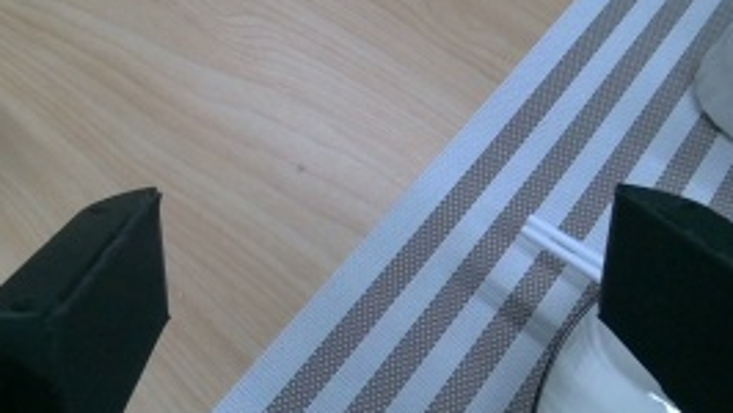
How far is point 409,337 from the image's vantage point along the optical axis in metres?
0.240

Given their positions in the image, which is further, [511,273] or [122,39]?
[122,39]

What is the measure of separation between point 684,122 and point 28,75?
0.316m

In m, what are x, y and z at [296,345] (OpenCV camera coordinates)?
(-0.028, 0.054, 0.235)

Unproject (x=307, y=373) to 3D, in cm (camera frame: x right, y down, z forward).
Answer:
(-2.3, 6.3, 23.1)

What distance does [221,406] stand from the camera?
224mm

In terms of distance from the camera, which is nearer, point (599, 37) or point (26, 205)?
point (26, 205)

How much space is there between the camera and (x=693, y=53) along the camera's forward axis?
0.311 metres

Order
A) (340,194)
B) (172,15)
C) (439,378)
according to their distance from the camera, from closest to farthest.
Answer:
1. (439,378)
2. (340,194)
3. (172,15)

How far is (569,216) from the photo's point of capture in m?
0.268

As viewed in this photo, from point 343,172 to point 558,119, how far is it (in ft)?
0.350

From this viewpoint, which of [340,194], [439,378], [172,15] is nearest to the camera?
[439,378]

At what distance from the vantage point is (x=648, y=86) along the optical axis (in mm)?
300

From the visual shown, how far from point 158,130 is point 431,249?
13.4cm

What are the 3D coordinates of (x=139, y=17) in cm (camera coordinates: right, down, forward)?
(-11.6, -9.7, 29.5)

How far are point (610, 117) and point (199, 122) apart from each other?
0.639 feet

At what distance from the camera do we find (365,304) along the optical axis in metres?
0.244

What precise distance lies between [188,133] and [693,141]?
0.236 m

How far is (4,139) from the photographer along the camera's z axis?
262 mm

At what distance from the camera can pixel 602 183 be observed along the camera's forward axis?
0.276 meters

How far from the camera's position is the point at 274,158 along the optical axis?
0.268 meters

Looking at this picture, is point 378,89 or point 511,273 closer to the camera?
point 511,273

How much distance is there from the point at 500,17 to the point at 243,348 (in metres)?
0.208
